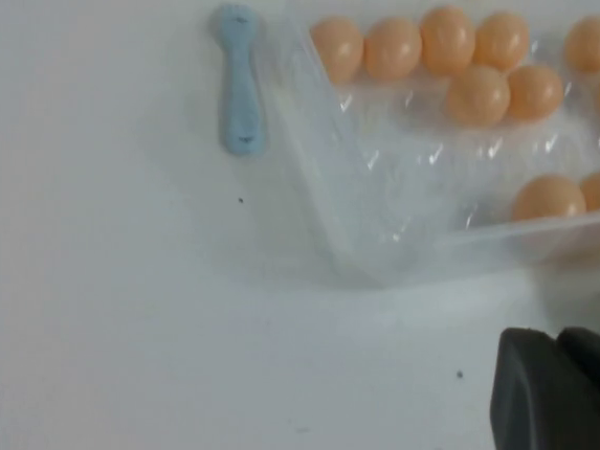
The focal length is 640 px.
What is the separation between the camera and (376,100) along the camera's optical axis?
0.456m

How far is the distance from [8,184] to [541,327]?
317 mm

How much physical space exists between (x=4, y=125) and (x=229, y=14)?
18.9cm

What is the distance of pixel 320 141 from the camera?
0.431 metres

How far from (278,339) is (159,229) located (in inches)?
3.71

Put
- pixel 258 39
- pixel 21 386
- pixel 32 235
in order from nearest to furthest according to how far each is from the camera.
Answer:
pixel 21 386 < pixel 32 235 < pixel 258 39

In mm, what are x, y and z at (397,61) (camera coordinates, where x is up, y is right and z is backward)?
(116, 69, -452)

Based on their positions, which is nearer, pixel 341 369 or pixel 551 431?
pixel 551 431

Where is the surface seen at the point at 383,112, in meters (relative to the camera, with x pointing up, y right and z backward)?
(0.079, 0.059, -0.450)

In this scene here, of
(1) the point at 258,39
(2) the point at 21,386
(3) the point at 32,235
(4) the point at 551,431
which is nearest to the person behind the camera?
(4) the point at 551,431

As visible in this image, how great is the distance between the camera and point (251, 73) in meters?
0.454

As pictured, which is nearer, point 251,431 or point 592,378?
point 592,378

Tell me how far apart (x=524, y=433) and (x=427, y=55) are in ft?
1.343

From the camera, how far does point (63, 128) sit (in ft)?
1.306

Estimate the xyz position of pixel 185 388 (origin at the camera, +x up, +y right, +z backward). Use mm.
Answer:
(-81, -56, -314)

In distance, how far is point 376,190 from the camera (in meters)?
0.410

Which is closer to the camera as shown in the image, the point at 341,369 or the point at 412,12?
the point at 341,369

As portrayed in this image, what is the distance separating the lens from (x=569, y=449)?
70 mm

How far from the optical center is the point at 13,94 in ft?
1.334

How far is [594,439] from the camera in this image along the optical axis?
7.3 cm

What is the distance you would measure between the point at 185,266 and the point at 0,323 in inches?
3.73

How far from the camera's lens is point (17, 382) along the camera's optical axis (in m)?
0.303

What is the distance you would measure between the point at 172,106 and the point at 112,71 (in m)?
0.049
